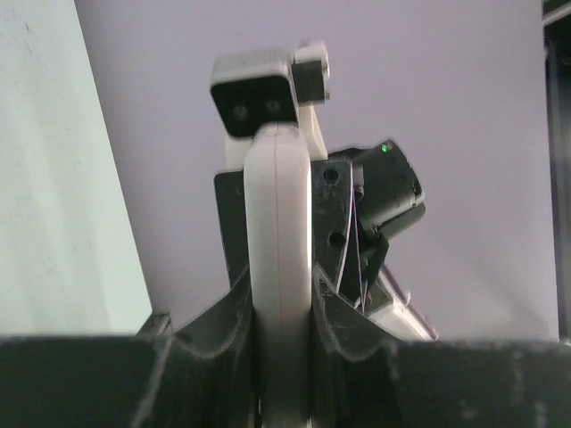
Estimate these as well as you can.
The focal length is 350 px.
Q1. depth of pixel (145, 88)
A1. Around 690mm.

Q2. depth of pixel (477, 149)
A2. Around 753mm.

Q3. depth of pixel (333, 80)
A3. Around 711mm.

